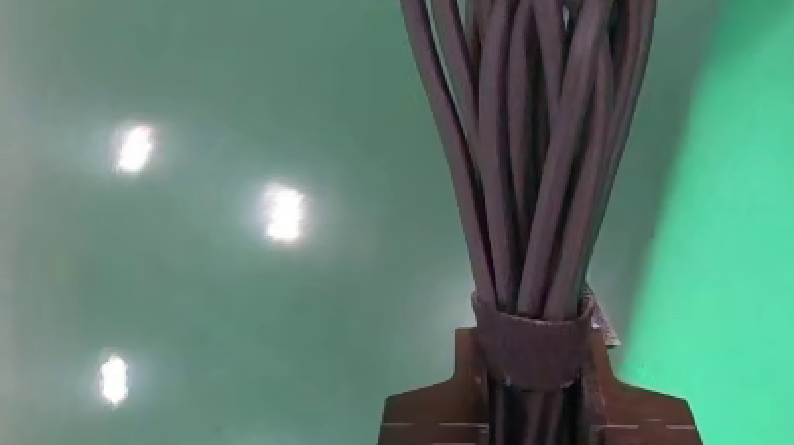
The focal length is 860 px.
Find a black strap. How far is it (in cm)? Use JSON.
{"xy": [534, 351], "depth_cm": 14.3}
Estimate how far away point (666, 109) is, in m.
0.387
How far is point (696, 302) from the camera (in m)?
0.390
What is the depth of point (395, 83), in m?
0.490
